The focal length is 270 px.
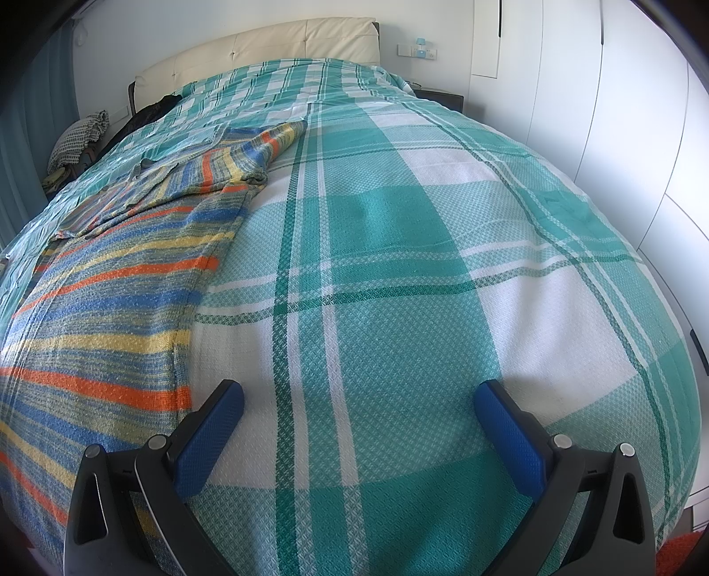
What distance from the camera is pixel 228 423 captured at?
0.261 feet

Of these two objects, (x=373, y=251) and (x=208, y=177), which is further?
(x=208, y=177)

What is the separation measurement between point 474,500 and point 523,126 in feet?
4.73

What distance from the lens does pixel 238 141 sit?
0.29m

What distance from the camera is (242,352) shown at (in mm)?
102

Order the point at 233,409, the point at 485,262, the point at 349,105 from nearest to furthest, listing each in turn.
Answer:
the point at 233,409 < the point at 485,262 < the point at 349,105

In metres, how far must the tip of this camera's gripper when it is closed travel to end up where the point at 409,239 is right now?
0.08

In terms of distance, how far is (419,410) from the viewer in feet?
0.28

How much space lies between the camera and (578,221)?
158mm

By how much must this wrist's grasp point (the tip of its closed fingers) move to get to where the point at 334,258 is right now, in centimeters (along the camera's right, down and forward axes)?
(-1.3, -6.0, 0.5)

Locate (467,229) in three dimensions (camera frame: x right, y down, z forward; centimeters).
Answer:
(6.5, -4.4, 14.6)

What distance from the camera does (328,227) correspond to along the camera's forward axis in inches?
6.08

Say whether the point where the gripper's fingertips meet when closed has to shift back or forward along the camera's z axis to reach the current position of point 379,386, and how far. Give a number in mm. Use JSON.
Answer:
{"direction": "back", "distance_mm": 38}

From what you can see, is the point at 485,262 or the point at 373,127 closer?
the point at 485,262

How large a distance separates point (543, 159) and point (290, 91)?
1.01 m

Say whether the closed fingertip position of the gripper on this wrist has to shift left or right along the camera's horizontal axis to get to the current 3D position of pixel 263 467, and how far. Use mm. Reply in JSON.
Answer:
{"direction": "left", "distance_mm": 31}

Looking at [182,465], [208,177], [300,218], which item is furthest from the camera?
[208,177]

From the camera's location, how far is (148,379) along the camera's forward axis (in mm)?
88

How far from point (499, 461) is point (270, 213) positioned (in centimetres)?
18.5

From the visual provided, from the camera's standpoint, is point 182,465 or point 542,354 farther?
point 542,354

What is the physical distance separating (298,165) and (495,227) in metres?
0.18

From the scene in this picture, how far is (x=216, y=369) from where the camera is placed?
3.81 inches

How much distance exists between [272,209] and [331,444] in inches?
6.06

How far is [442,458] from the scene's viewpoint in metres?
0.07

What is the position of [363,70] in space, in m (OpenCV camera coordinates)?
(0.033, -1.227, 1.035)

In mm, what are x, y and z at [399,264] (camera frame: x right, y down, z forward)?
(20, -19, 129)

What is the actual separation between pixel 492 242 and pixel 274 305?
0.394ft
